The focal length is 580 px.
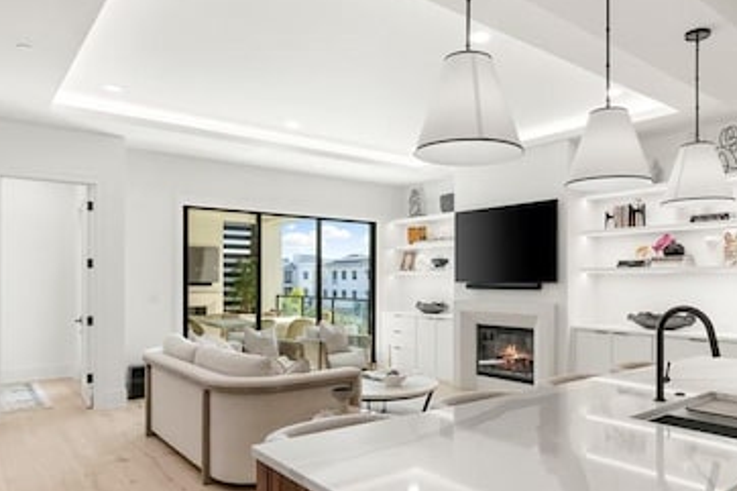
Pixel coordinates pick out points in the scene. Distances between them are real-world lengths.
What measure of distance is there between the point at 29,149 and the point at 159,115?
1.18m

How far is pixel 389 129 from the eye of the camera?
6.25m

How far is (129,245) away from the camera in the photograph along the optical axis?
6.83m

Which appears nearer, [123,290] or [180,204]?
[123,290]

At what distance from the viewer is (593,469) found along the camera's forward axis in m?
1.28

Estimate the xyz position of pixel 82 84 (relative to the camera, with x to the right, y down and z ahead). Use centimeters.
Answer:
(-236, -133, 522)

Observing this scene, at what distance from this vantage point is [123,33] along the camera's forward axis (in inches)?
163

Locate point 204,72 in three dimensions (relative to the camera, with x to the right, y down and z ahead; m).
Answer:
(-1.26, -1.34, 4.80)

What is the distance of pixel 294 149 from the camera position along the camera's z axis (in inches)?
268

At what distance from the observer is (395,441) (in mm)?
1566

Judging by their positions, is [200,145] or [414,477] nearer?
[414,477]

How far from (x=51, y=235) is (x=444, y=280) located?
5.28 m

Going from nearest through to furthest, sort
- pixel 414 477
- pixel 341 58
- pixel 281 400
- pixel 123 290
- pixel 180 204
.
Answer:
1. pixel 414 477
2. pixel 281 400
3. pixel 341 58
4. pixel 123 290
5. pixel 180 204

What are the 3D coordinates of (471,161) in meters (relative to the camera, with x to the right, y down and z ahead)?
(0.40, -0.31, 2.18)

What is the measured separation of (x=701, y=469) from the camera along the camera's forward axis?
4.15 feet

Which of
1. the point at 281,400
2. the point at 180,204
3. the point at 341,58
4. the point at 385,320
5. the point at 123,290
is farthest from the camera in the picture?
the point at 385,320

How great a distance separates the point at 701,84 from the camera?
3.64 meters

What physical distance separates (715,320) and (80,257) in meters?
6.75

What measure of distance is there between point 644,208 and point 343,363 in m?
3.70

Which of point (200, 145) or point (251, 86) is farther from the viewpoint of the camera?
point (200, 145)

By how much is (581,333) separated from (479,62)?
171 inches

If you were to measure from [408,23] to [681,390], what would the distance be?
272 cm

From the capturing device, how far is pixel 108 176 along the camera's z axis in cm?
611
